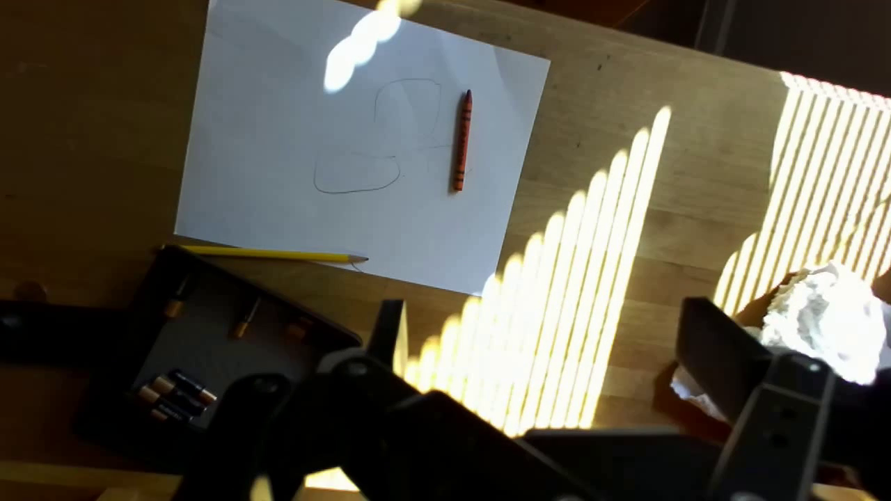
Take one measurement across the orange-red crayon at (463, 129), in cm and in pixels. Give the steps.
Real size: about 8.7 cm
Edges: (457, 191), (468, 90)
Size in pixels = sqrt((468 - 457)^2 + (191 - 90)^2) = 102 px
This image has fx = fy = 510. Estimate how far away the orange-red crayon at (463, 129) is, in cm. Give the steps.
Distance = focal length * real size / size in pixels = 510 * 8.7 / 102 = 43.5 cm
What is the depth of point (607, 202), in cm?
48.3
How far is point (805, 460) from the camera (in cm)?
8.0
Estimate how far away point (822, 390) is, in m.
0.106
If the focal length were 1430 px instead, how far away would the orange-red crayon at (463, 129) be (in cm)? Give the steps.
Distance = focal length * real size / size in pixels = 1430 * 8.7 / 102 = 122.0 cm
